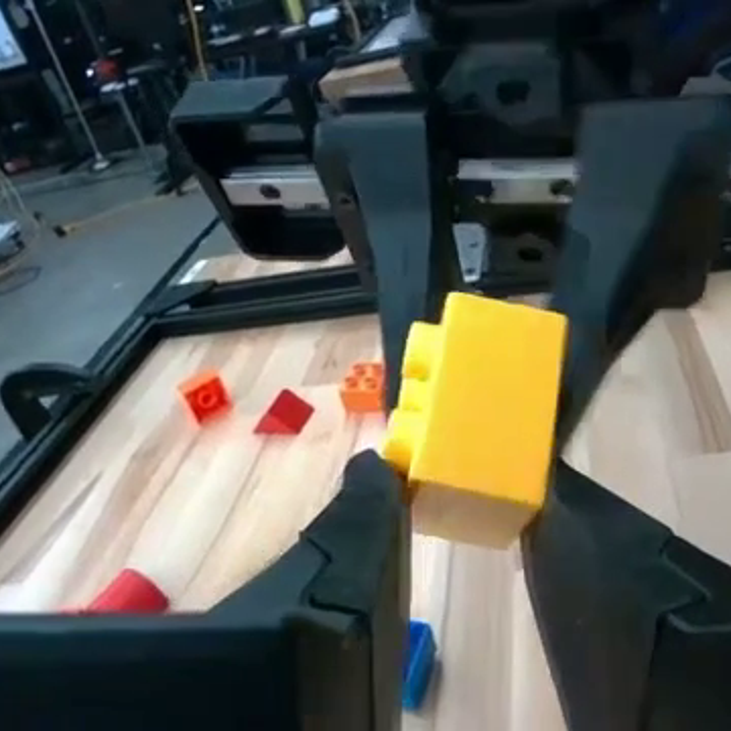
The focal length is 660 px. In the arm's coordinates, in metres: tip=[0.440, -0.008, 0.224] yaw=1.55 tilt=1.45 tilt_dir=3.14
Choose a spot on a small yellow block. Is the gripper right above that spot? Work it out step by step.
Small yellow block: at (472, 417)
Where the gripper would land: (460, 486)
Gap right in the picture ≈ 0.004 m
Gap up in the picture ≈ -0.007 m (measured parallel to the ground, though from here the point appears above the landing spot)
Picture right, in the arm's axes = (cos(yaw), sin(yaw)) = (cos(1.55), sin(1.55)) = (0.021, 1.000)
Picture up, in the arm's axes = (-sin(yaw), cos(yaw)) = (-1.000, 0.021)
Move = gap right · picture right + gap up · picture up = 0.004 · (0.021, 1.000) + (-0.007) · (-1.000, 0.021) = (0.007, 0.004) m
Goal = tip + move = (0.440, -0.008) + (0.007, 0.004) = (0.447, -0.004) m
Distance to move = √(0.007² + 0.004²) = 0.008 m
Lined up (within 0.02 m)? 0.008 < 0.02, so yes
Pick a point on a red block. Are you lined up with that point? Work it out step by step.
Red block: at (287, 415)
Where the gripper would land: (460, 486)
Gap right in the picture ≈ -0.129 m
Gap up in the picture ≈ 0.334 m
Picture right, in the arm's axes = (cos(yaw), sin(yaw)) = (cos(1.55), sin(1.55)) = (0.021, 1.000)
Picture up, in the arm's axes = (-sin(yaw), cos(yaw)) = (-1.000, 0.021)
Move = gap right · picture right + gap up · picture up = -0.129 · (0.021, 1.000) + 0.334 · (-1.000, 0.021) = (-0.337, -0.122) m
Goal = tip + move = (0.440, -0.008) + (-0.337, -0.122) = (0.103, -0.130) m
Distance to move = √((-0.337)² + (-0.122)²) = 0.358 m
Lined up (within 0.02 m)? 0.358 ≥ 0.02, so no
